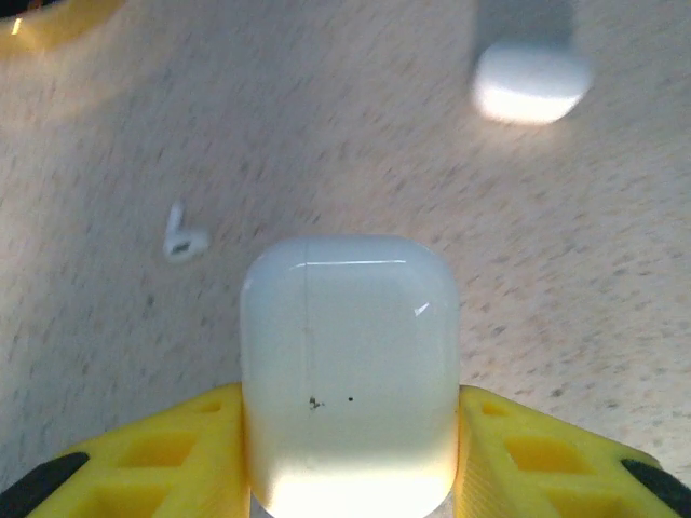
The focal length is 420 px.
- The spot at pixel (58, 67) vs the spot at pixel (605, 308): is the first one nearer the camera?
1: Yes
2: No
- 2
- From the camera's point of view, is the spot at pixel (409, 137) or the spot at pixel (598, 404) farther away?
1: the spot at pixel (598, 404)
2: the spot at pixel (409, 137)
- 2
- Which sits further from the lens, the spot at pixel (89, 149) or the spot at pixel (423, 352)?
1: the spot at pixel (89, 149)
2: the spot at pixel (423, 352)
- 1
- Please tell me the depth of the spot at pixel (612, 139) as seen from the camera.
1: 43.4 inches
2: 20.1 inches
3: 9.3 inches
4: 93.7 inches
- 3
- Kindly provide the distance between the spot at pixel (612, 139) and the spot at pixel (58, 67).
1: 7.6 inches
2: 2.6 inches
3: 4.4 inches
4: 13.1 inches
- 4
